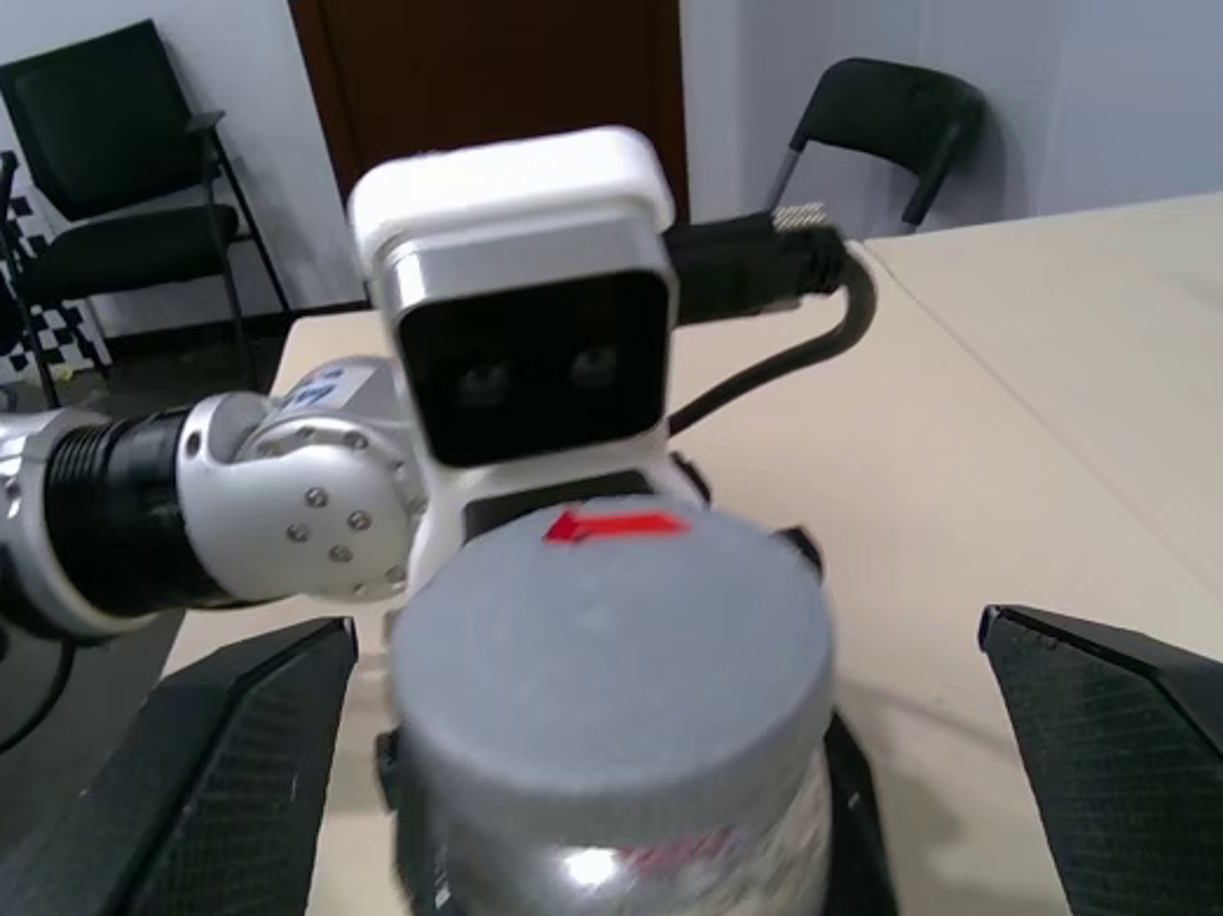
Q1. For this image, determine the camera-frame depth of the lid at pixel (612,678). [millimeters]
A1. About 87mm

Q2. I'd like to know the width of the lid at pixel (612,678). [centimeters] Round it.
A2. About 4cm

